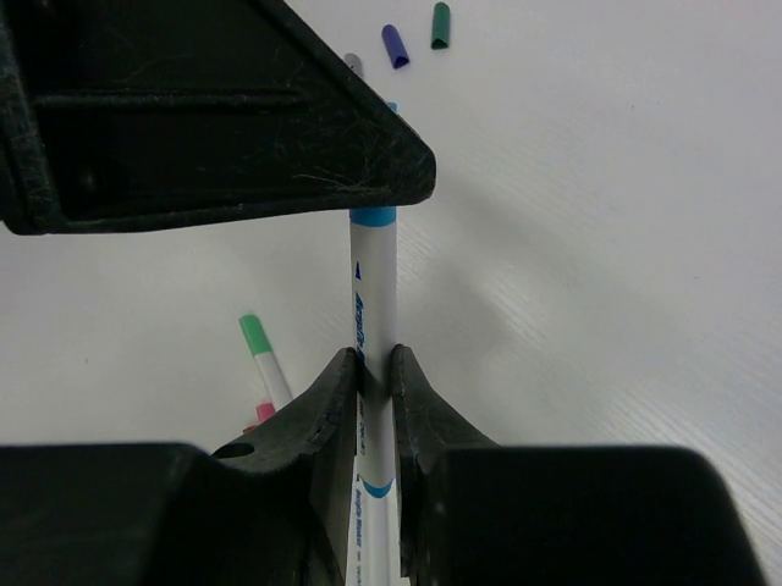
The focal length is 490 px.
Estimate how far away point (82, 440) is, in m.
0.359
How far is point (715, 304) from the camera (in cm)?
26.4
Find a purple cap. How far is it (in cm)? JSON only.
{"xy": [396, 47], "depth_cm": 34.1}
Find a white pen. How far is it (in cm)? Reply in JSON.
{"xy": [372, 287], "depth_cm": 13.0}
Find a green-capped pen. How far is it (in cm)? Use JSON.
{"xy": [262, 355], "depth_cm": 32.9}
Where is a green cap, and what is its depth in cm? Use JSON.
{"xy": [440, 26], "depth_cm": 33.4}
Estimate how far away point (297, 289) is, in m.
0.334
